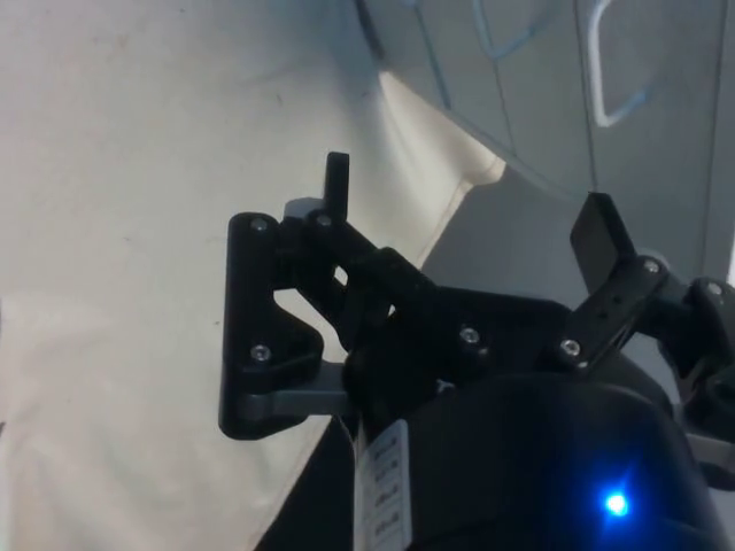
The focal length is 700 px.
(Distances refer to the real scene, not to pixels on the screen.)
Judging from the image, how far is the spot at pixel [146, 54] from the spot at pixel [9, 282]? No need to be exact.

roughly 200 mm

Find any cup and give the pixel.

I can't find the cup in this picture.

